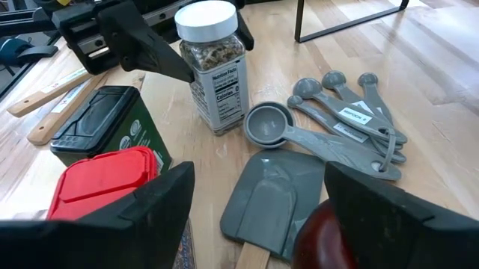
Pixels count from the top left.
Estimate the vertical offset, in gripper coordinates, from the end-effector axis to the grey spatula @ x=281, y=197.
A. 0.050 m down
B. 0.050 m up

A

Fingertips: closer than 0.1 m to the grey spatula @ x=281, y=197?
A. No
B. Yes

B

